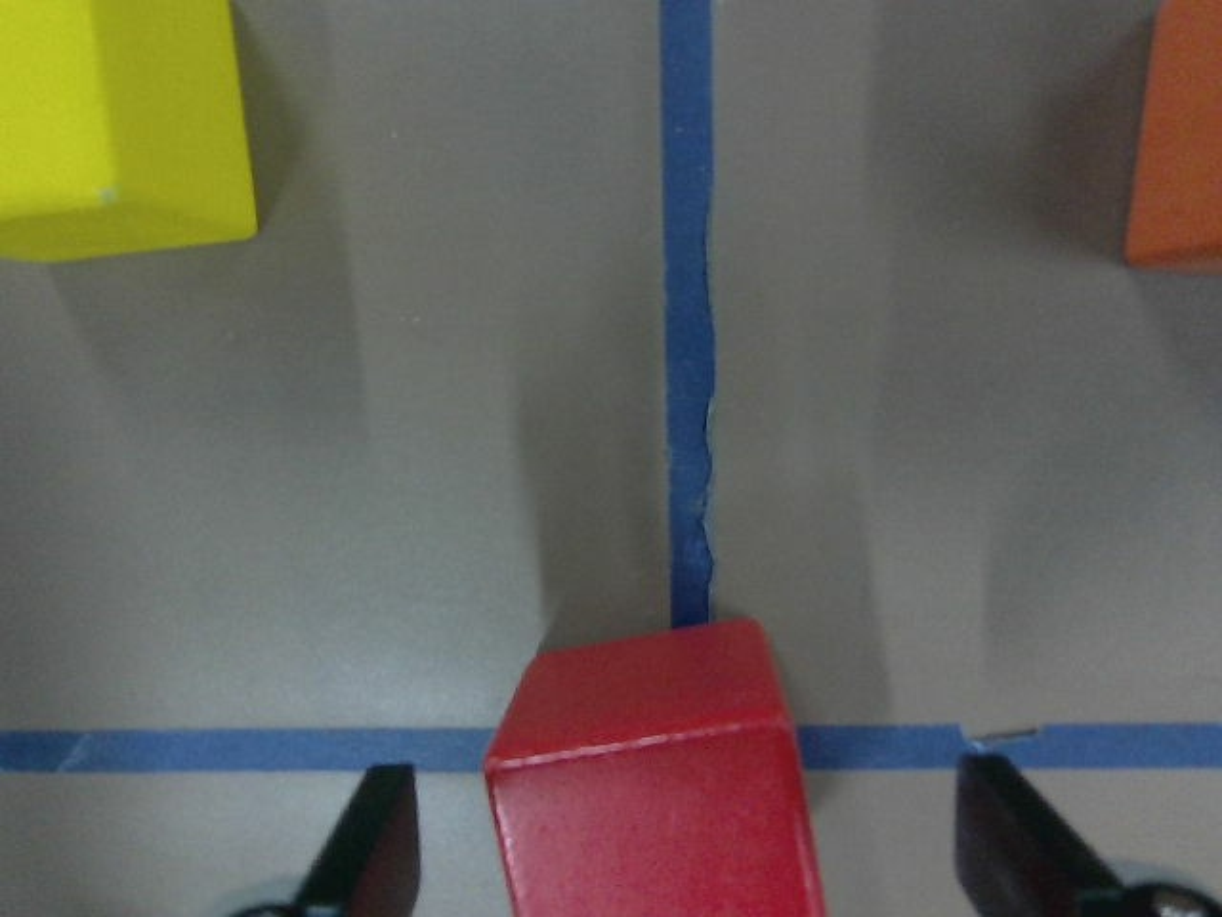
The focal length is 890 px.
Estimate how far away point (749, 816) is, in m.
0.137
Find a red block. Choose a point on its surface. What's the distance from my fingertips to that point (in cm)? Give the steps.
Where the fingertips would meet: at (680, 778), depth: about 16.0 cm
Red block: at (642, 768), depth: about 13.7 cm
Ahead = object depth - fingertip depth = 13.7 - 16.0 = -2.3 cm
Right of the fingertips: about -0.8 cm
Down from the fingertips: about -1.0 cm
Straight-line distance = sqrt(ahead^2 + right^2 + down^2) = sqrt((-2.3)^2 + (-0.8)^2 + (-1.0)^2) = 2.6 cm
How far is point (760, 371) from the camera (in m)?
0.176
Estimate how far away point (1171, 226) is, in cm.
15.3
